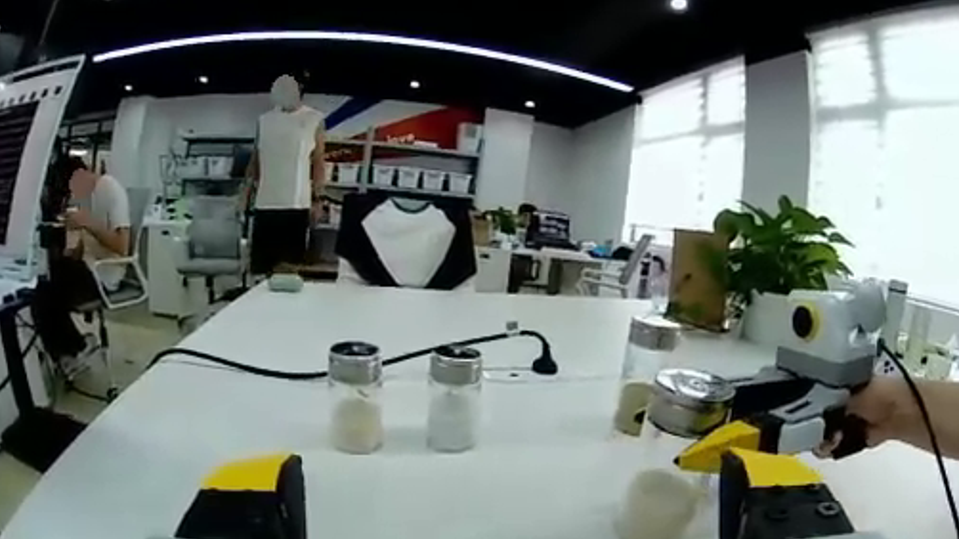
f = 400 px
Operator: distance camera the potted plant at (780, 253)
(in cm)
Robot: It's about 77.2 cm away.
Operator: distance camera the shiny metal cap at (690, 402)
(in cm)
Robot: It's about 20.3 cm away.
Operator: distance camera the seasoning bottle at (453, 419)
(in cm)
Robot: It's about 32.2 cm away.
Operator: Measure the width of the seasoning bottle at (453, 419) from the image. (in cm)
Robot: About 4.2 cm, judging by the image.
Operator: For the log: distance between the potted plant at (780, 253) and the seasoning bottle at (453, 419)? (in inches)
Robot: About 32.0 in.
